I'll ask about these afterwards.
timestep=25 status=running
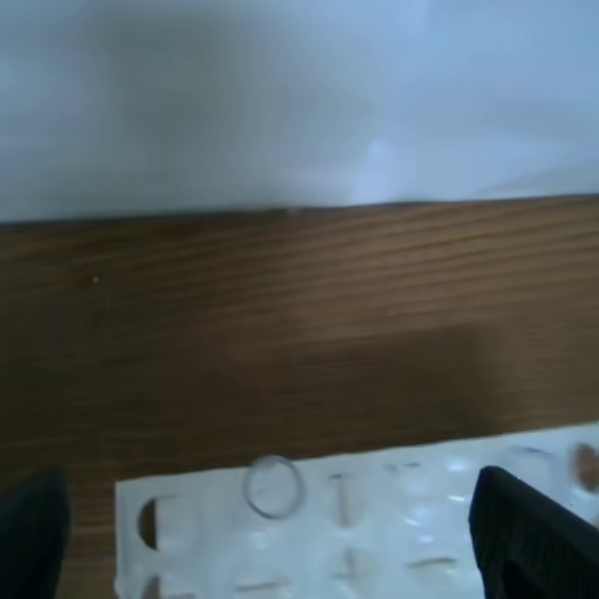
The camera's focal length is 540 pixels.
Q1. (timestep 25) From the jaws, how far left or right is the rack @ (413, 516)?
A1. right by 4.4 centimeters

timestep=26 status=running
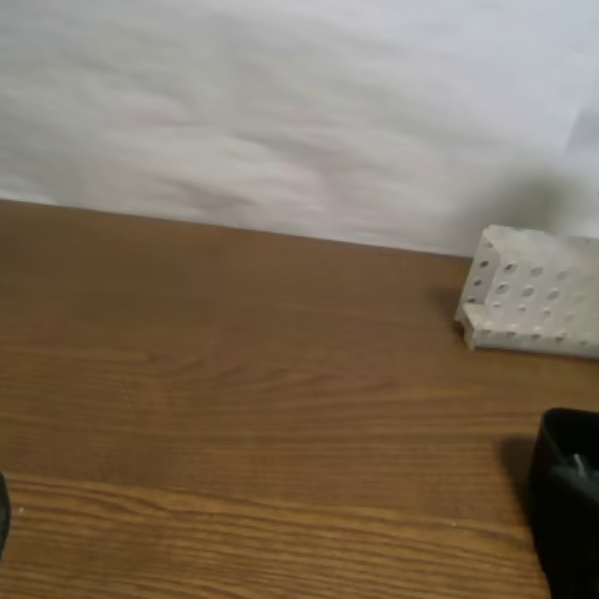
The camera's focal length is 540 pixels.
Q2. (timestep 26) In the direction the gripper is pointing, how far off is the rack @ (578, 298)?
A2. 35.1 centimeters

